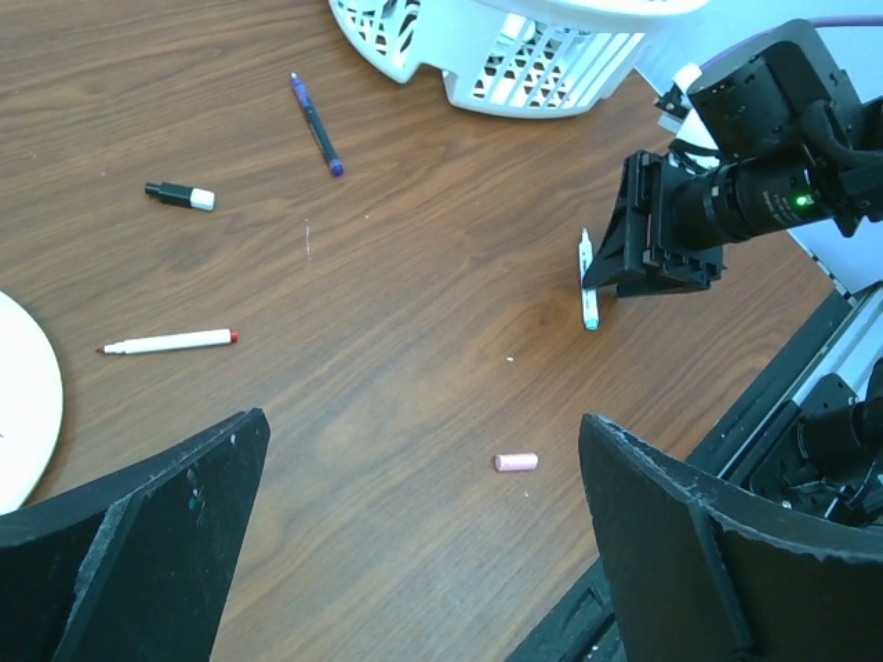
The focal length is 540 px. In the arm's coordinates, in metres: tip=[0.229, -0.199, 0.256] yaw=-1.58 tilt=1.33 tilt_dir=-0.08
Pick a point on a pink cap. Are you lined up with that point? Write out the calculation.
Pink cap: pixel (516, 462)
Where the gripper would land if it went straight down: (329, 532)
Gap right in the image ~ 0.133 m
Gap up in the image ~ 0.055 m
Image right, in the arm's axes = (cos(yaw), sin(yaw)) = (cos(-1.58), sin(-1.58)) = (-0.009, -1.000)
Image up, in the arm's axes = (-sin(yaw), cos(yaw)) = (1.000, -0.009)
Move = gap right * image right + gap up * image up = 0.133 * (-0.009, -1.000) + 0.055 * (1.000, -0.009) = (0.054, -0.133) m
Target = tip + move = (0.229, -0.199) + (0.054, -0.133) = (0.283, -0.332) m
Length of the move = sqrt(0.054**2 + (-0.133)**2) = 0.144 m
Lined up (within 0.02 m)? 0.144 >= 0.02, so no
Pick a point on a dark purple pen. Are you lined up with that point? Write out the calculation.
Dark purple pen: pixel (316, 124)
Where the gripper would land if it went straight down: (329, 532)
Gap right in the image ~ -0.048 m
Gap up in the image ~ 0.347 m
Image right, in the arm's axes = (cos(yaw), sin(yaw)) = (cos(-1.58), sin(-1.58)) = (-0.009, -1.000)
Image up, in the arm's axes = (-sin(yaw), cos(yaw)) = (1.000, -0.009)
Move = gap right * image right + gap up * image up = -0.048 * (-0.009, -1.000) + 0.347 * (1.000, -0.009) = (0.347, 0.045) m
Target = tip + move = (0.229, -0.199) + (0.347, 0.045) = (0.576, -0.154) m
Length of the move = sqrt(0.347**2 + 0.045**2) = 0.350 m
Lined up (within 0.02 m)? 0.350 >= 0.02, so no
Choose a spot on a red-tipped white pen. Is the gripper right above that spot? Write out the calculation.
Red-tipped white pen: pixel (174, 341)
Where the gripper would land if it went straight down: (329, 532)
Gap right in the image ~ -0.118 m
Gap up in the image ~ 0.119 m
Image right, in the arm's axes = (cos(yaw), sin(yaw)) = (cos(-1.58), sin(-1.58)) = (-0.009, -1.000)
Image up, in the arm's axes = (-sin(yaw), cos(yaw)) = (1.000, -0.009)
Move = gap right * image right + gap up * image up = -0.118 * (-0.009, -1.000) + 0.119 * (1.000, -0.009) = (0.120, 0.117) m
Target = tip + move = (0.229, -0.199) + (0.120, 0.117) = (0.349, -0.082) m
Length of the move = sqrt(0.120**2 + 0.117**2) = 0.168 m
Lined up (within 0.02 m)? 0.168 >= 0.02, so no
